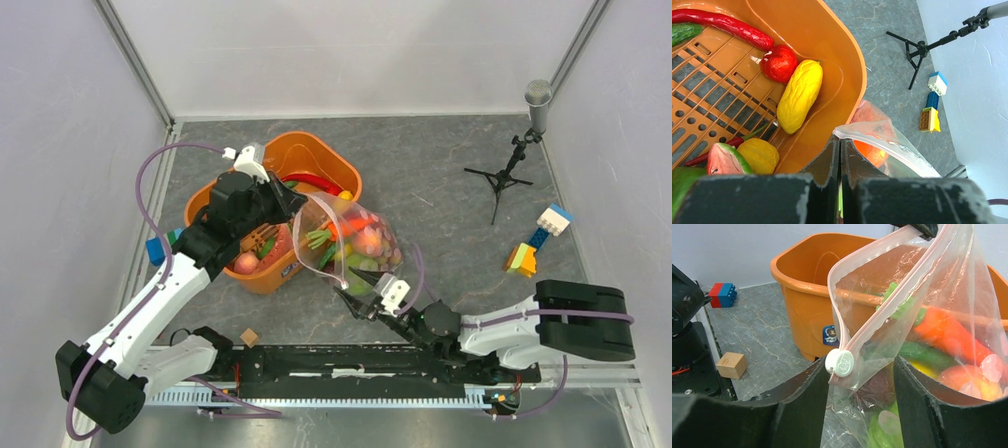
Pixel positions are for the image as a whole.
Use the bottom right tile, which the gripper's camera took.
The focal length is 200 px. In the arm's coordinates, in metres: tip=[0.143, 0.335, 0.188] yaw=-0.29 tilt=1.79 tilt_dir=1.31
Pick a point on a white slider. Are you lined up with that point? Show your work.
White slider: pixel (839, 362)
Where the gripper would land if lowered straight down: (861, 359)
Error right in the picture ≈ -0.015 m
Error up in the picture ≈ -0.023 m
Picture right, in the arm's axes = (cos(yaw), sin(yaw)) = (cos(-0.29), sin(-0.29)) = (0.958, -0.286)
Picture up, in the arm's axes = (-sin(yaw), cos(yaw)) = (0.286, 0.958)
Move = error right * picture right + error up * picture up = -0.015 * (0.958, -0.286) + (-0.023) * (0.286, 0.958) = (-0.021, -0.018) m
Target = tip + move = (0.143, 0.335) + (-0.021, -0.018) = (0.122, 0.317) m
Distance to move = sqrt((-0.021)^2 + (-0.018)^2) = 0.028 m
Lined up (within 0.02 m)? 0.028 >= 0.02, so no
